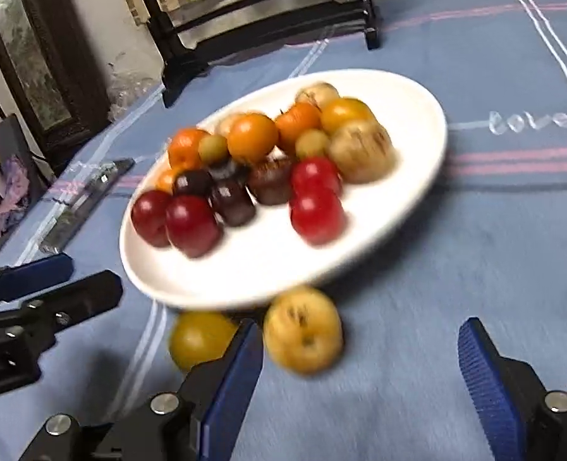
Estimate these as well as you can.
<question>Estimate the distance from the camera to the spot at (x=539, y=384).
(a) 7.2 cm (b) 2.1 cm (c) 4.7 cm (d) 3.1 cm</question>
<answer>(a) 7.2 cm</answer>
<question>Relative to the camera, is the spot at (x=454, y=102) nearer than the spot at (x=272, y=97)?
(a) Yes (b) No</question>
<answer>(a) Yes</answer>
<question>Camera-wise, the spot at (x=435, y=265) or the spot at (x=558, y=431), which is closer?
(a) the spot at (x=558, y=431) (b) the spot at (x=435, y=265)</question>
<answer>(a) the spot at (x=558, y=431)</answer>
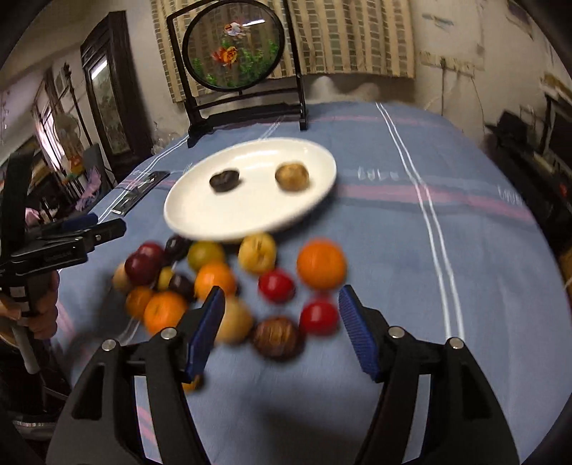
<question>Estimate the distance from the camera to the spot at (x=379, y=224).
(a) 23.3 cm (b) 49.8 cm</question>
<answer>(a) 23.3 cm</answer>
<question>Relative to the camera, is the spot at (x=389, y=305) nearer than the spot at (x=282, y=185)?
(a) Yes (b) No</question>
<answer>(a) Yes</answer>
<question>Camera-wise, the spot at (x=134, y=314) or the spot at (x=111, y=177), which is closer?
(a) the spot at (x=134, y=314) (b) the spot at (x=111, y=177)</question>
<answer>(a) the spot at (x=134, y=314)</answer>
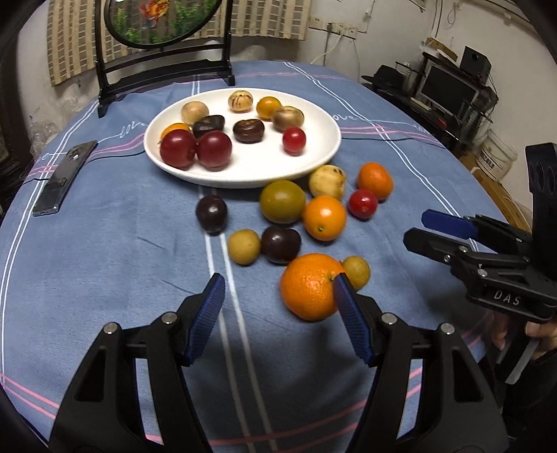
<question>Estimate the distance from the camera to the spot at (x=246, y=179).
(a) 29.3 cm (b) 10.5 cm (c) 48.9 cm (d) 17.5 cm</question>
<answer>(d) 17.5 cm</answer>
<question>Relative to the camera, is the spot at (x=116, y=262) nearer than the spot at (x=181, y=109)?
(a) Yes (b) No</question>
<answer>(a) Yes</answer>
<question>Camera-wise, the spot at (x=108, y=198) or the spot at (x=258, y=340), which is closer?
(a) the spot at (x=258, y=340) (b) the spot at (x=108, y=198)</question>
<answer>(a) the spot at (x=258, y=340)</answer>
